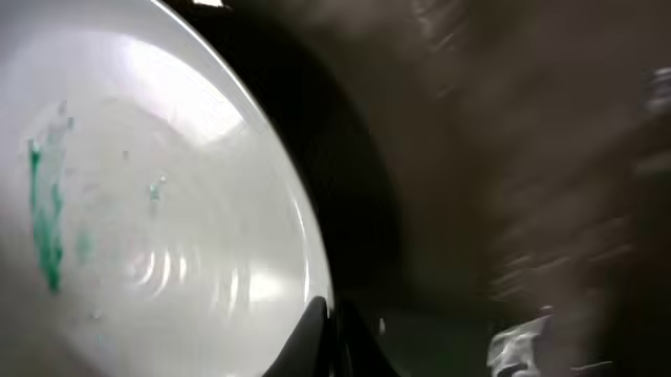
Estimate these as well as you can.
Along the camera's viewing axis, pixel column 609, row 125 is 7.1 centimeters out.
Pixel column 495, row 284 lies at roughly 8.6 centimeters from the camera.
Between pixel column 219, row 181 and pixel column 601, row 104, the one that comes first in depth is pixel column 601, row 104.
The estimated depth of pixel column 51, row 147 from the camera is 12.8 centimeters.
